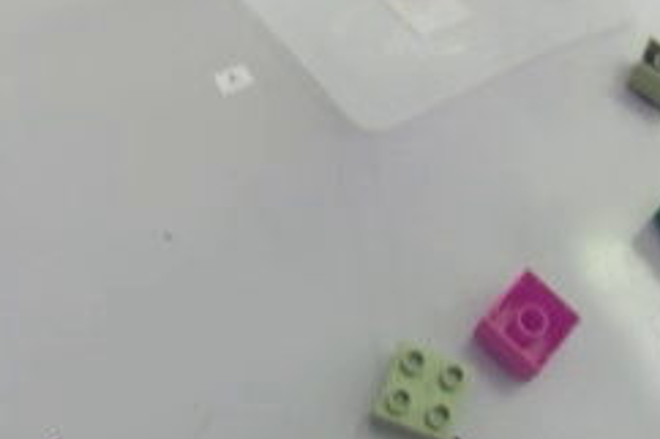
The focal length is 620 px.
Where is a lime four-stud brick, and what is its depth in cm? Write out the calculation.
Pixel: (424, 391)
Edge pixels: (407, 435), (437, 356)
Apparent size = √((437 - 407)² + (435 - 356)²) = 85 px
Actual size ≈ 3.2 cm
Depth = focal length · actual size / apparent size = 620 · 3.2 / 85 = 23.3 cm
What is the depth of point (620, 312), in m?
0.248
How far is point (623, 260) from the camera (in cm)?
25.7
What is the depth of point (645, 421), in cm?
22.8
